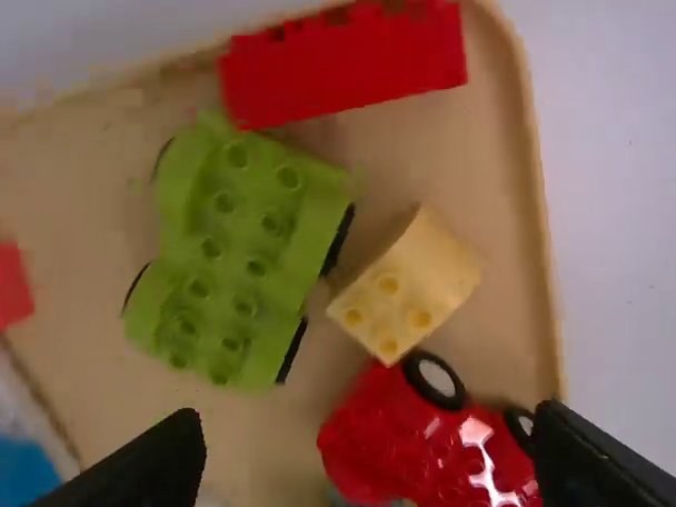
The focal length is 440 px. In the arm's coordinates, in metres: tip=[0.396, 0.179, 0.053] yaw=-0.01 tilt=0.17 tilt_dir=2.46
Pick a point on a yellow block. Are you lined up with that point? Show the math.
Yellow block: pixel (406, 287)
Where the gripper would land: (389, 317)
Offset right in the picture: about 0.005 m
Offset up in the picture: about 0.012 m
Picture right, in the arm's axes = (cos(yaw), sin(yaw)) = (cos(-0.01), sin(-0.01)) = (1.000, -0.010)
Picture up, in the arm's axes = (-sin(yaw), cos(yaw)) = (0.010, 1.000)
Move = offset right * picture right + offset up * picture up = 0.005 * (1.000, -0.010) + 0.012 * (0.010, 1.000) = (0.005, 0.012) m
Goal = tip + move = (0.396, 0.179) + (0.005, 0.012) = (0.401, 0.191) m
Distance to move = sqrt(0.005^2 + 0.012^2) = 0.013 m
Lined up (within 0.02 m)? 0.013 < 0.02, so yes
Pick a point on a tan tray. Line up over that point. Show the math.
Tan tray: pixel (539, 222)
Where the gripper would land: (389, 317)
Offset right in the picture: about 0.050 m
Offset up in the picture: about 0.028 m
Picture right, in the arm's axes = (cos(yaw), sin(yaw)) = (cos(-0.01), sin(-0.01)) = (1.000, -0.010)
Picture up, in the arm's axes = (-sin(yaw), cos(yaw)) = (0.010, 1.000)
Move = offset right * picture right + offset up * picture up = 0.050 * (1.000, -0.010) + 0.028 * (0.010, 1.000) = (0.050, 0.028) m
Goal = tip + move = (0.396, 0.179) + (0.050, 0.028) = (0.446, 0.207) m
Distance to move = sqrt(0.050^2 + 0.028^2) = 0.057 m
Lined up before moving (within 0.02 m)? 0.057 >= 0.02, so no
